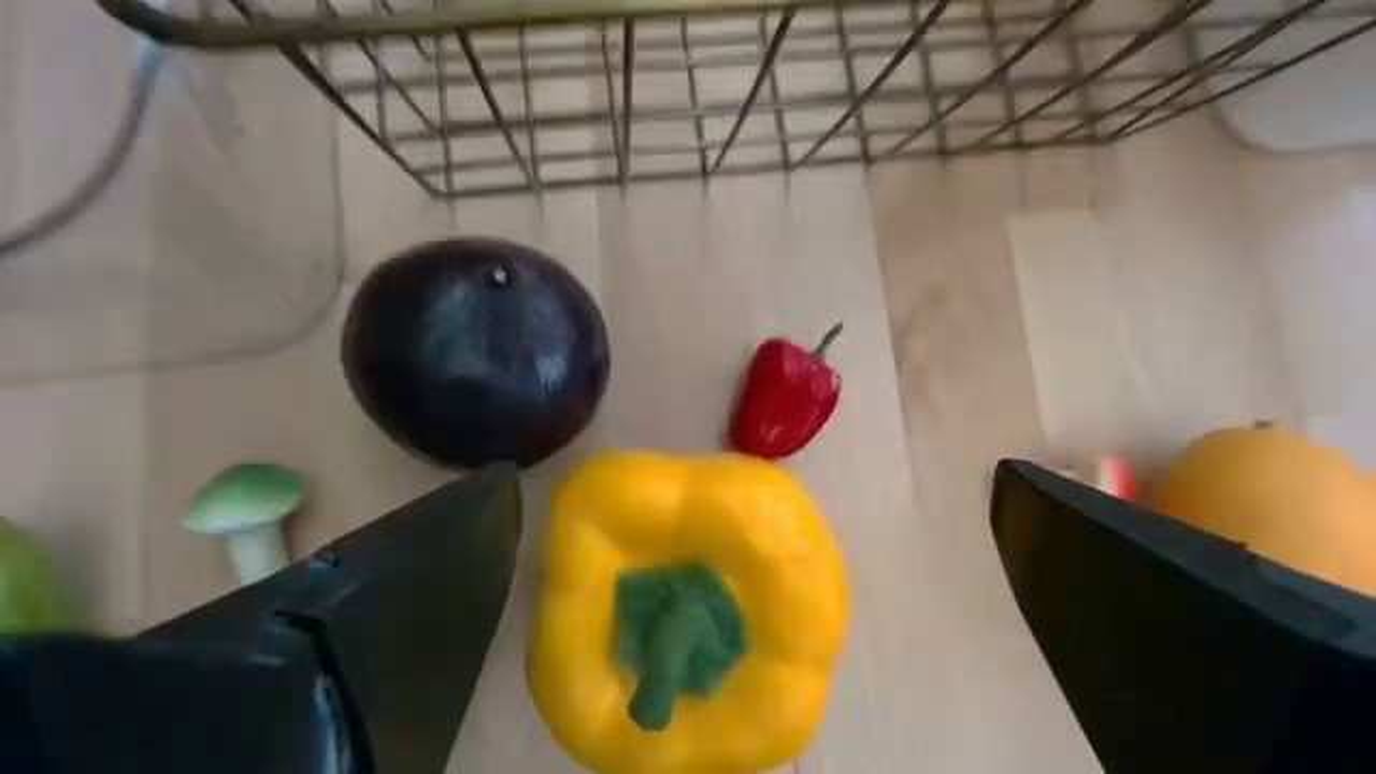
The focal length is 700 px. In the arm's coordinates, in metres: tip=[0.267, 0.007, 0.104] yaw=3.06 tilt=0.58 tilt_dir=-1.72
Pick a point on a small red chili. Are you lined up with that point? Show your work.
Small red chili: pixel (785, 396)
Going straight down, the gripper lands at: (731, 518)
Gap right in the picture ≈ 0.021 m
Gap up in the picture ≈ 0.036 m
Picture right, in the arm's axes = (cos(yaw), sin(yaw)) = (cos(3.06), sin(3.06)) = (-0.997, 0.082)
Picture up, in the arm's axes = (-sin(yaw), cos(yaw)) = (-0.082, -0.997)
Move = gap right × picture right + gap up × picture up = 0.021 × (-0.997, 0.082) + 0.036 × (-0.082, -0.997) = (-0.024, -0.034) m
New position = tip + move = (0.267, 0.007) + (-0.024, -0.034) = (0.243, -0.027) m
Length of the move = √((-0.024)² + (-0.034)²) = 0.042 m
Lined up (within 0.02 m)? 0.042 ≥ 0.02, so no
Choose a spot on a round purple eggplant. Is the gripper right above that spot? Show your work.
Round purple eggplant: pixel (476, 351)
Going straight down, the gripper lands at: (731, 518)
Gap right in the picture ≈ -0.058 m
Gap up in the picture ≈ 0.039 m
Picture right, in the arm's axes = (cos(yaw), sin(yaw)) = (cos(3.06), sin(3.06)) = (-0.997, 0.082)
Picture up, in the arm's axes = (-sin(yaw), cos(yaw)) = (-0.082, -0.997)
Move = gap right × picture right + gap up × picture up = -0.058 × (-0.997, 0.082) + 0.039 × (-0.082, -0.997) = (0.055, -0.044) m
New position = tip + move = (0.267, 0.007) + (0.055, -0.044) = (0.322, -0.037) m
Length of the move = √(0.055² + (-0.044)²) = 0.070 m
Lined up (within 0.02 m)? 0.070 ≥ 0.02, so no
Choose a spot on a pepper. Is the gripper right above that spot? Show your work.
Pepper: pixel (686, 603)
Going straight down, the gripper lands at: (731, 518)
Gap right in the picture ≈ -0.009 m
Gap up in the picture ≈ -0.017 m
Picture right, in the arm's axes = (cos(yaw), sin(yaw)) = (cos(3.06), sin(3.06)) = (-0.997, 0.082)
Picture up, in the arm's axes = (-sin(yaw), cos(yaw)) = (-0.082, -0.997)
Move = gap right × picture right + gap up × picture up = -0.009 × (-0.997, 0.082) + (-0.017) × (-0.082, -0.997) = (0.010, 0.016) m
New position = tip + move = (0.267, 0.007) + (0.010, 0.016) = (0.277, 0.023) m
Length of the move = √(0.010² + 0.016²) = 0.019 m
Lined up (within 0.02 m)? 0.019 < 0.02, so yes
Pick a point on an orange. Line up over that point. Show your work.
Orange: pixel (1269, 499)
Going straight down, the gripper lands at: (731, 518)
Gap right in the picture ≈ 0.151 m
Gap up in the picture ≈ 0.007 m
Picture right, in the arm's axes = (cos(yaw), sin(yaw)) = (cos(3.06), sin(3.06)) = (-0.997, 0.082)
Picture up, in the arm's axes = (-sin(yaw), cos(yaw)) = (-0.082, -0.997)
Move = gap right × picture right + gap up × picture up = 0.151 × (-0.997, 0.082) + 0.007 × (-0.082, -0.997) = (-0.151, 0.005) m
New position = tip + move = (0.267, 0.007) + (-0.151, 0.005) = (0.116, 0.012) m
Length of the move = √((-0.151)² + 0.005²) = 0.151 m
Lined up before moving (within 0.02 m)? 0.151 ≥ 0.02, so no
